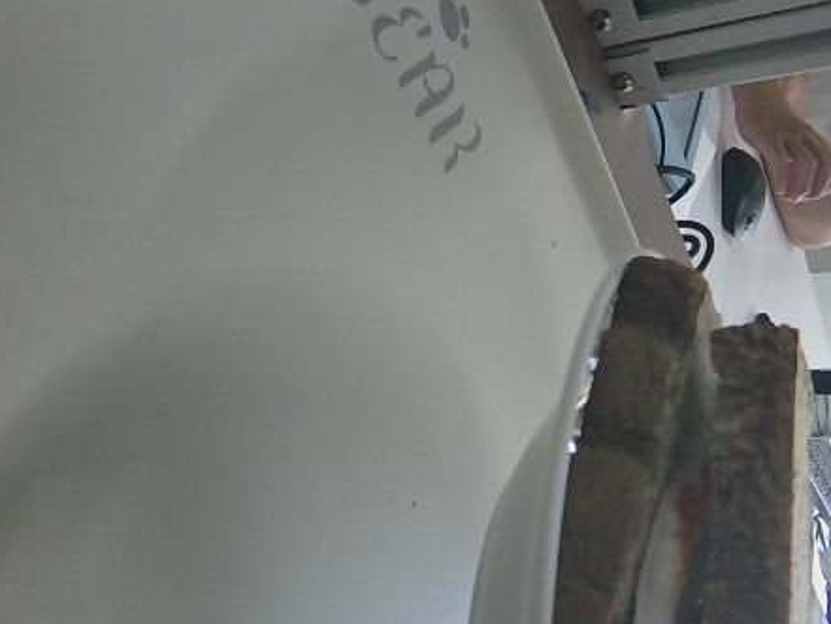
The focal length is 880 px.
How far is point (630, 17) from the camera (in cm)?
37.4
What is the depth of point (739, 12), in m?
0.357
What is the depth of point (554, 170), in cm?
34.9
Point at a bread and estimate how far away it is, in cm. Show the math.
Position in the image: (681, 589)
Edge pixels: (567, 494), (808, 504)
Size in the image = sqrt((808 - 567)^2 + (504 - 494)^2) = 241 px
Actual size: about 4.3 cm
Distance from the camera = focal length * actual size / size in the image = 880 * 4.3 / 241 = 15.7 cm
